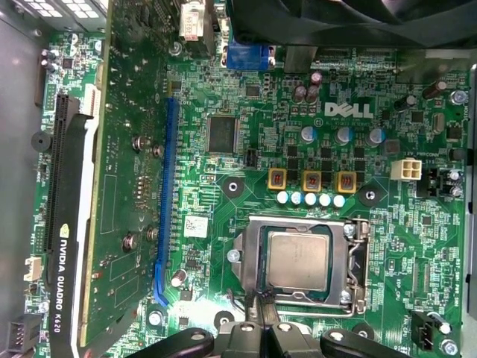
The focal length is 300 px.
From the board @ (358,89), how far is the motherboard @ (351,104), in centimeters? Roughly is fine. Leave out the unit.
1
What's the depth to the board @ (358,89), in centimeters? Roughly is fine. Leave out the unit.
16
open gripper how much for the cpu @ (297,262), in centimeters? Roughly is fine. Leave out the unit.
3
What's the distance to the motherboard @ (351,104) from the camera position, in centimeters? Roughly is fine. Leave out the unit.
16
